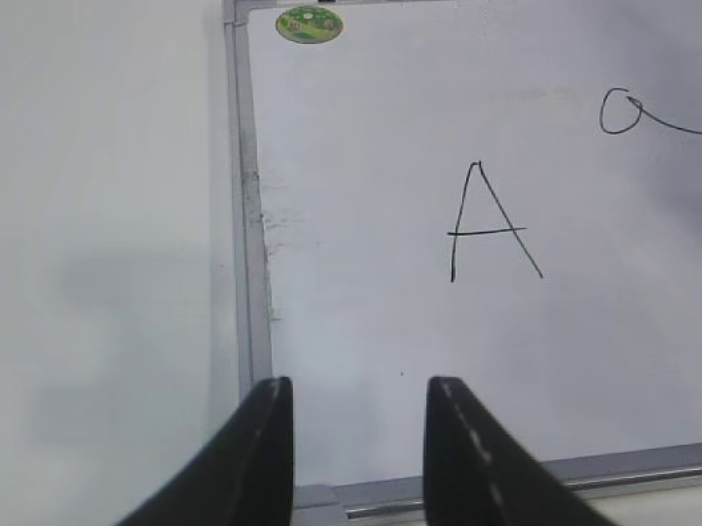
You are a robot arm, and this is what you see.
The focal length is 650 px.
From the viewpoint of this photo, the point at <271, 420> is 9.8cm away.
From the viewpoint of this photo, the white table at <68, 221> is 41.2cm away.
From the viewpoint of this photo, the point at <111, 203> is 42.3cm away.
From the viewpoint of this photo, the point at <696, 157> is 46.4cm away.
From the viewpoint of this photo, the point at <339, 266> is 39.1cm away.
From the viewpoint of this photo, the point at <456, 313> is 37.4cm away.
